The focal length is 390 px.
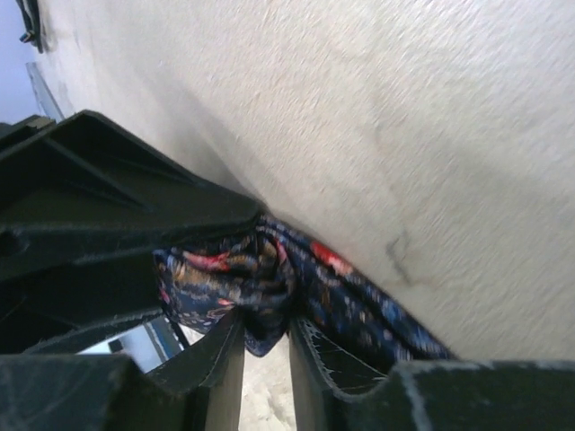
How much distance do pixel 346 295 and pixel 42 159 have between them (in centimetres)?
11.5

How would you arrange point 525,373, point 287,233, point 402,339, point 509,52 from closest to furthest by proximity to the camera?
point 525,373, point 509,52, point 402,339, point 287,233

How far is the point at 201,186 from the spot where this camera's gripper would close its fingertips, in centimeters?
5.5

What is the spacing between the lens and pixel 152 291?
0.518ft

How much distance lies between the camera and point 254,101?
0.134m

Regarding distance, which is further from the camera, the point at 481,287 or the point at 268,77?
the point at 268,77

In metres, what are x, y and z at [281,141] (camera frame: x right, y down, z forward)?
(-0.002, -0.024, 0.128)

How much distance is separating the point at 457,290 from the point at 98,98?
0.332 metres

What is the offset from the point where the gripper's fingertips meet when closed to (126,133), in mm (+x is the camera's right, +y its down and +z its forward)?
(-54, -70, 3)

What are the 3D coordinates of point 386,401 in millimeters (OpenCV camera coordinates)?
(11, 20, 42)

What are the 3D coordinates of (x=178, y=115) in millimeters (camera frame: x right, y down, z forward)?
(-55, -50, 193)

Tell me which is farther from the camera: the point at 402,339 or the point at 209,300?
the point at 209,300

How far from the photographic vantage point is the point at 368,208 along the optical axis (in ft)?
0.347

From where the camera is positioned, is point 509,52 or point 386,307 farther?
point 386,307

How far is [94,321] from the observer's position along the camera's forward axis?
0.485 feet

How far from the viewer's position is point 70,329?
145mm

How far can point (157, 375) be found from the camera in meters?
0.077

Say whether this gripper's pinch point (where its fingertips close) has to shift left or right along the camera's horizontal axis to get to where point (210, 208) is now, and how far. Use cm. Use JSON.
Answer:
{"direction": "left", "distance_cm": 2.0}

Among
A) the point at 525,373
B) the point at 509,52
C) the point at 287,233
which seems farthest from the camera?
the point at 287,233

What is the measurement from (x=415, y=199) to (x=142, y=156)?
105mm

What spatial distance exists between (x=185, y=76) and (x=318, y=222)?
96 millimetres

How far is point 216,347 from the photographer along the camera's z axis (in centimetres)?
9.8

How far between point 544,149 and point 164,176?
123 mm

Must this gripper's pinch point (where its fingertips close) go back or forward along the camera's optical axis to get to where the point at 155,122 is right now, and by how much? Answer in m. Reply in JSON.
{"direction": "forward", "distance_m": 0.081}

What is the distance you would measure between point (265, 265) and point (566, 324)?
3.40 inches

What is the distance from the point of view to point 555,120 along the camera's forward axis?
0.211 feet

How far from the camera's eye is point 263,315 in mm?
135
